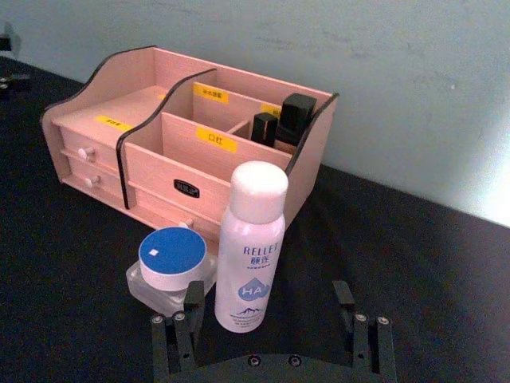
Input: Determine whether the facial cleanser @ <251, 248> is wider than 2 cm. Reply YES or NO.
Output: YES
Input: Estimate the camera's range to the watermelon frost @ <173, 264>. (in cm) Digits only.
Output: 24.2
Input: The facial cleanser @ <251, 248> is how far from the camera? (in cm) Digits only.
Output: 19.9
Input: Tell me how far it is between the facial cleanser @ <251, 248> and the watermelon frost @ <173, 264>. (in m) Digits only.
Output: 0.077
